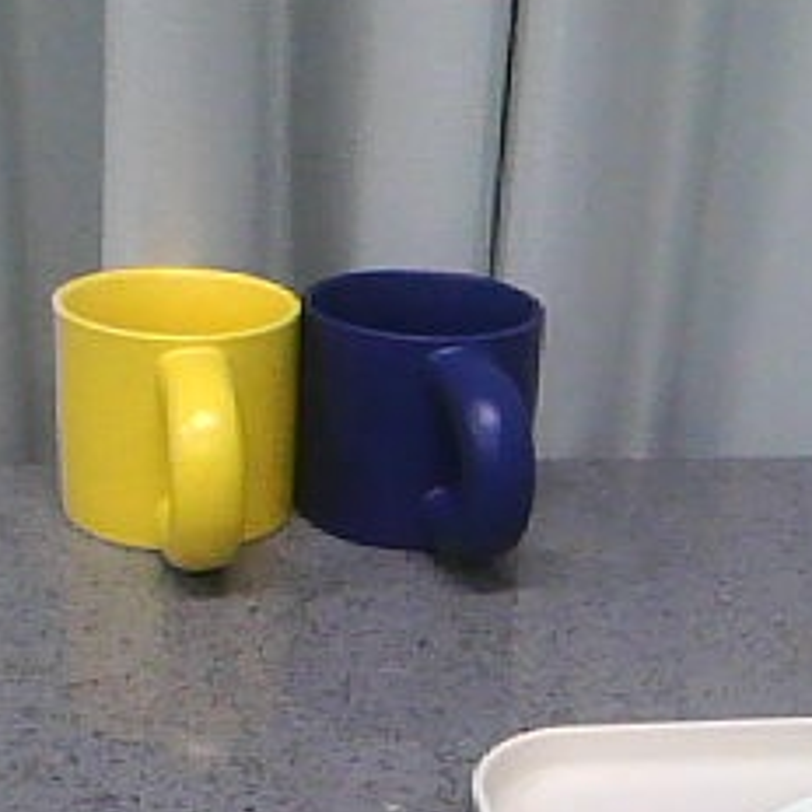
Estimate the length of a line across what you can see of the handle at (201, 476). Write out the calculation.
Real size ≈ 7.4 cm
Edge pixels: (201, 348), (201, 568)
Size in pixels = 568 − 348 = 220 px
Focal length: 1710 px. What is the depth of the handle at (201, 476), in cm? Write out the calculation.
Depth = focal length × real size ÷ size in pixels = 1710 × 7.4 ÷ 220 = 57.5 cm
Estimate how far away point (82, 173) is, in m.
0.66
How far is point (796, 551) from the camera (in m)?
0.65
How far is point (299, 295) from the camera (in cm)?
67.8
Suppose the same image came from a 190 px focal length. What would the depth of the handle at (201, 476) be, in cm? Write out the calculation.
Depth = focal length × real size ÷ size in pixels = 190 × 7.4 ÷ 220 = 6.4 cm
